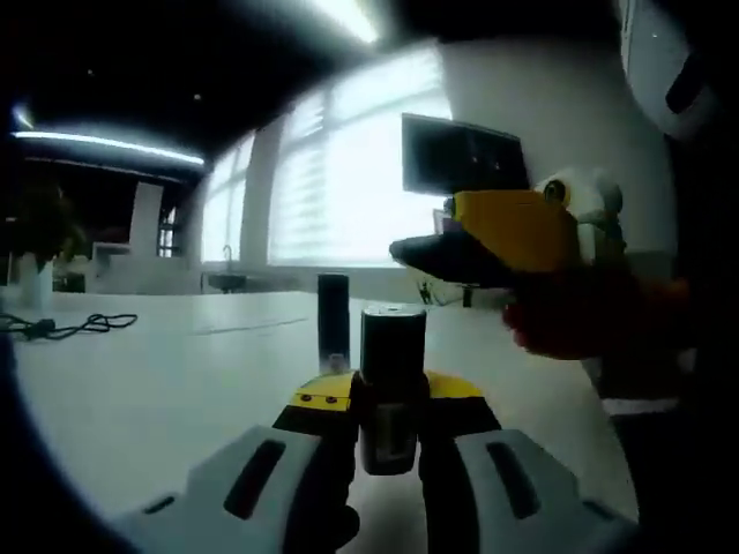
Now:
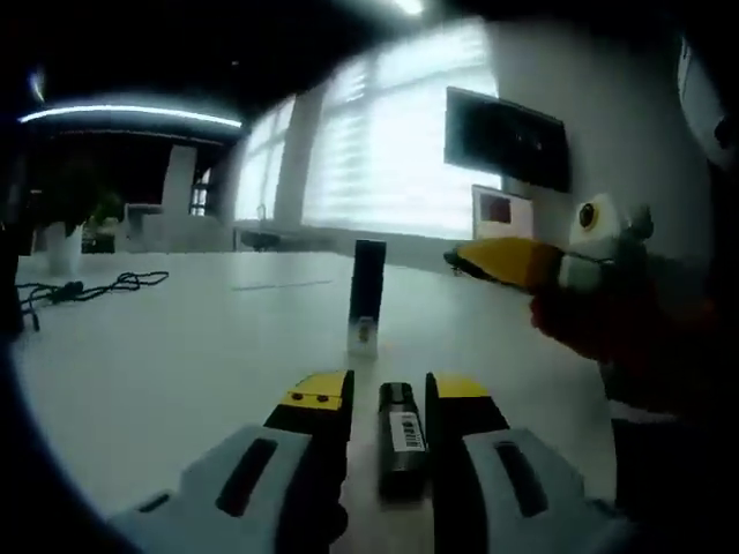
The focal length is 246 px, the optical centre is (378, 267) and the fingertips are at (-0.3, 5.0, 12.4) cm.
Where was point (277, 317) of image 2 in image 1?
[248, 358]
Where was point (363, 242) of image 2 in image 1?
[325, 277]
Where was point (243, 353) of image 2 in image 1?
[216, 395]
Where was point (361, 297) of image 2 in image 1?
[329, 331]
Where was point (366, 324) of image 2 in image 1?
[337, 361]
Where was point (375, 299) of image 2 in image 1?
[343, 332]
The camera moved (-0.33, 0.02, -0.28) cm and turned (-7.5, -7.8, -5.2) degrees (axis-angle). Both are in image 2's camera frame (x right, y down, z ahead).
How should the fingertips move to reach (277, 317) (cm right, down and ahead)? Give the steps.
In image 1: (248, 358)
Lens distortion: too large to triangulate
Estimated depth ≈ 32.8 cm
Right of the camera ≈ -14.5 cm
Down from the camera ≈ 7.4 cm
From the fingertips = (right, down, depth) - fingertips = (-14.5, 7.4, 32.8) - (-0.3, 5.0, 12.4) = (-14.2, 2.4, 20.4) cm
If I closed now, would that point be between the fingertips? no
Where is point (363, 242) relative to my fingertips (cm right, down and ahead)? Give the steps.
In image 1: (325, 277)
Lens distortion: small
Corrected for the turn = (325, 277) rotated by (7.5, 7.8, 5.2) degrees = (360, 242)
Shift in x = 360 - 363 = -3 px, too small to triangulate
Estimated depth ≈ 23.0 cm
Right of the camera = (x - centre x) · depth / focal length = (363 - 378) · 23.0 / 246 = -1.4 cm
Down from the camera = (y - centre y) · depth / focal length = (242 - 267) · 23.0 / 246 = -2.3 cm
From the fingertips = (right, down, depth) - fingertips = (-1.4, -2.3, 23.0) - (-0.3, 5.0, 12.4) = (-1.1, -7.3, 10.6) cm
If I closed now, would that point be between the fingertips? no
